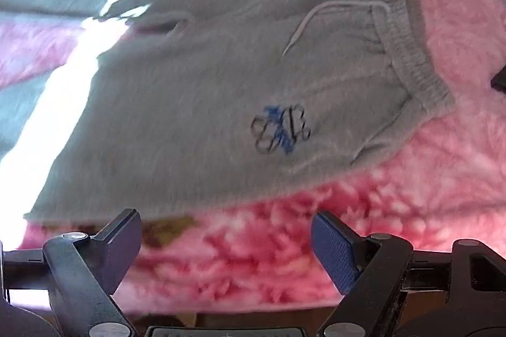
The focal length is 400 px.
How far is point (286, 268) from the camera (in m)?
0.395
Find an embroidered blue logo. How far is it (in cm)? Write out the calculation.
Pixel: (281, 132)
Edge pixels: (255, 136), (305, 122)
Size in the image = √((305 - 255)² + (136 - 122)²) = 52 px
True size ≈ 5.8 cm
Depth = focal length · true size / size in the image = 400 · 5.8 / 52 = 44.6 cm
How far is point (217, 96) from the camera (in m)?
0.472
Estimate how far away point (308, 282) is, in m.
0.405
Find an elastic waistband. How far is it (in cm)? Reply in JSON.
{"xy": [415, 41], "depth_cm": 47.1}
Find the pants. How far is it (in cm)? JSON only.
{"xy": [228, 62], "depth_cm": 48.9}
